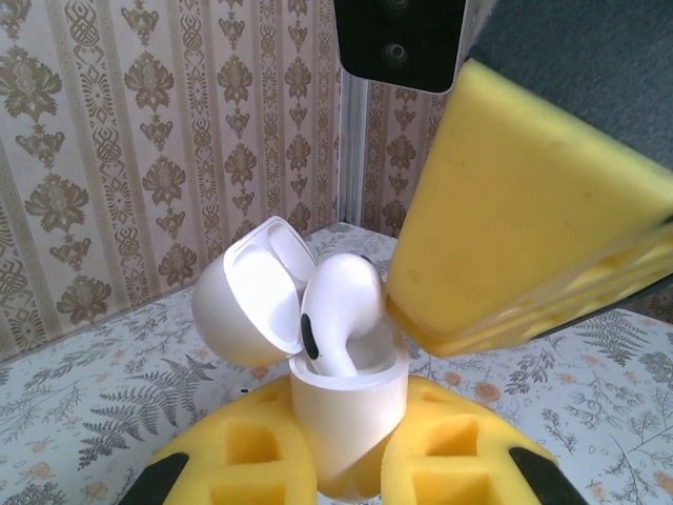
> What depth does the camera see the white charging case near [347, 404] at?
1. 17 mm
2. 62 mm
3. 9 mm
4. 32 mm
2.
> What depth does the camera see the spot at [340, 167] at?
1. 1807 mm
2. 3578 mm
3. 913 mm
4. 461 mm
3.
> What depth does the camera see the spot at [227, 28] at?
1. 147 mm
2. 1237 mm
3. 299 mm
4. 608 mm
4.
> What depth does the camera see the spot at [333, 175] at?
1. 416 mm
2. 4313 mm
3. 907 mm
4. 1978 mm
3.
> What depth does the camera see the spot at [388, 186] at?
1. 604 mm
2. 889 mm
2.
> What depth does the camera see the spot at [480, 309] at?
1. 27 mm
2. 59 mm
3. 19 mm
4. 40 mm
2.
